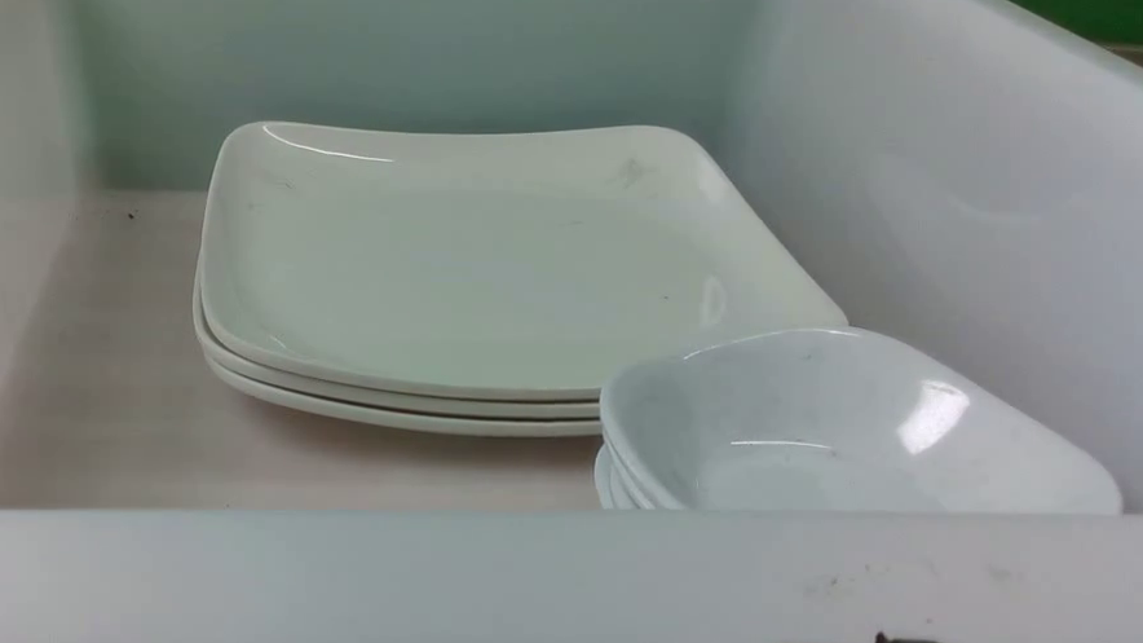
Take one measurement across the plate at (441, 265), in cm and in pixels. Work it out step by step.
Actual size ≈ 23.5 cm
Opposite edges: (199, 259), (798, 266)
Apparent size = √((798 − 199)² + (266 − 259)²) = 599 px
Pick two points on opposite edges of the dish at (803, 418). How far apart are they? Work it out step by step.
Actual size ≈ 13.0 cm
Opposite edges: (602, 416), (1036, 422)
Apparent size = √((1036 − 602)² + (422 − 416)²) = 434 px
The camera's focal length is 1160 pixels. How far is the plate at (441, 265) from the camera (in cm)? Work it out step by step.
Depth = focal length × actual size ÷ apparent size = 1160 × 23.5 ÷ 599 = 45.5 cm
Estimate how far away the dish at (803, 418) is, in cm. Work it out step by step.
Depth = focal length × actual size ÷ apparent size = 1160 × 13.0 ÷ 434 = 34.7 cm
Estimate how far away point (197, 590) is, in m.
0.14
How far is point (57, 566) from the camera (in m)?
0.14
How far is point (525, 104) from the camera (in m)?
0.58
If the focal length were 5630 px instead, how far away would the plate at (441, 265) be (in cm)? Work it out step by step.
Depth = focal length × actual size ÷ apparent size = 5630 × 23.5 ÷ 599 = 220.9 cm
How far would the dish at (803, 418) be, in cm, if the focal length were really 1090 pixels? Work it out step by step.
Depth = focal length × actual size ÷ apparent size = 1090 × 13.0 ÷ 434 = 32.6 cm
